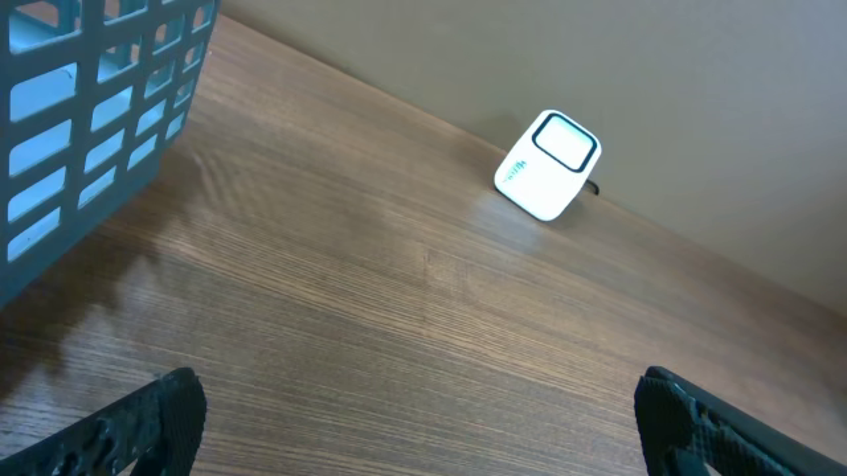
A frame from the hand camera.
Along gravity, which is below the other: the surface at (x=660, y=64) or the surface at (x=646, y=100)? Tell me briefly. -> It's the surface at (x=646, y=100).
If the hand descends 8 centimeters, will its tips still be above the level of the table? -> yes
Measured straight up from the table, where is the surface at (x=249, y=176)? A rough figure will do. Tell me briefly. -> It's 0 centimeters up.
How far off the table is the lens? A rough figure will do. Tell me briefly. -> It's 22 centimeters up.
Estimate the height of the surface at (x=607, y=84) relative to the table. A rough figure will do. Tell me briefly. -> Its height is 14 centimeters.
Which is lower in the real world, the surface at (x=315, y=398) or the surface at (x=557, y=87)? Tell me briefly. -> It's the surface at (x=315, y=398).
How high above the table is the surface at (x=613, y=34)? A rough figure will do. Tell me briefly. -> It's 19 centimeters up.
